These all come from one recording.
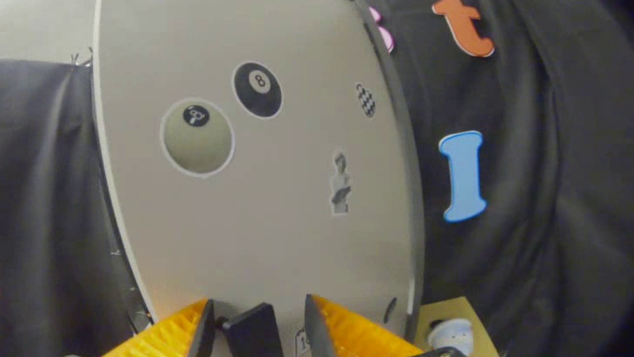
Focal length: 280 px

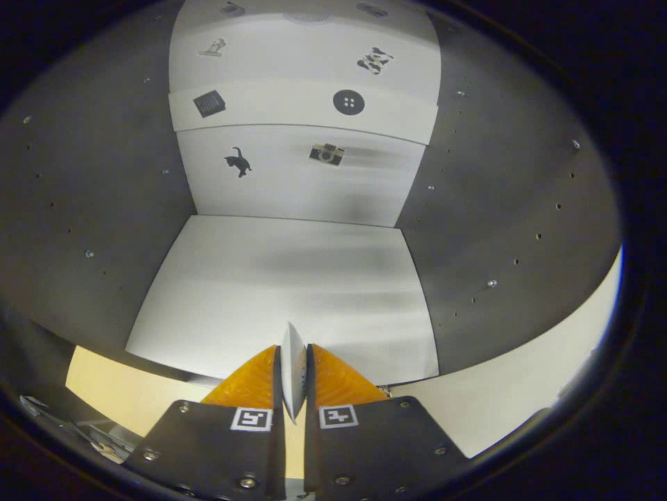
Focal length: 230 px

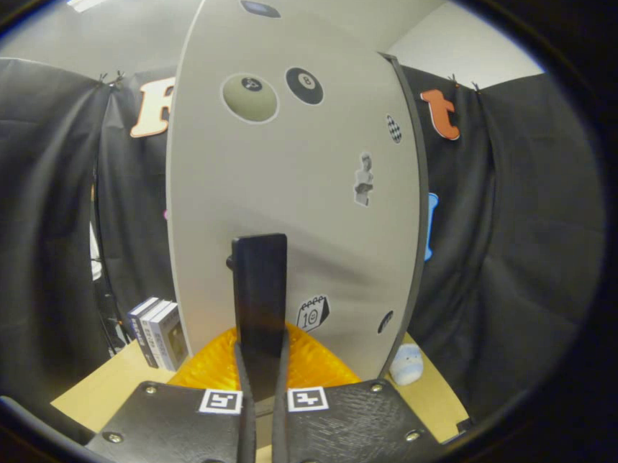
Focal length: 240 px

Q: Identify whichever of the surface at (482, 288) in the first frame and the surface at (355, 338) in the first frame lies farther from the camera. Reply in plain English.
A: Of the surface at (482, 288) in the first frame and the surface at (355, 338) in the first frame, the more remote from the camera is the surface at (482, 288) in the first frame.
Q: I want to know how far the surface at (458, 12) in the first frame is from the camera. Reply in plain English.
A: Looking through the camera, the surface at (458, 12) in the first frame is about 22.8 inches away.
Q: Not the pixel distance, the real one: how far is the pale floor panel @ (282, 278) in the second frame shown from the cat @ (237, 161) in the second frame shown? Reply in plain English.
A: Going straight from the pale floor panel @ (282, 278) in the second frame shown to the cat @ (237, 161) in the second frame shown covers 8.0 inches.
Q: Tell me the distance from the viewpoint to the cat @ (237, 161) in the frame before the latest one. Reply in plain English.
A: From the lens, the cat @ (237, 161) in the frame before the latest one is about 11.2 inches away.
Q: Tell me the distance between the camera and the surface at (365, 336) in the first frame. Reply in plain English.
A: The distance between the lens and the surface at (365, 336) in the first frame is 3.9 inches.
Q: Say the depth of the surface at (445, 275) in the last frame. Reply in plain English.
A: The distance between the lens and the surface at (445, 275) in the last frame is 28.9 inches.
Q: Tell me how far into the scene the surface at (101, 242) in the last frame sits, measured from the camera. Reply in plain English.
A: Looking through the camera, the surface at (101, 242) in the last frame is about 23.9 inches away.
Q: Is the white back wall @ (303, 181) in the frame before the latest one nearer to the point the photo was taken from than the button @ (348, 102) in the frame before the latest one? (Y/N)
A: N.
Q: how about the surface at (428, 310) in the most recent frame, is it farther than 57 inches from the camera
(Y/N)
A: N.
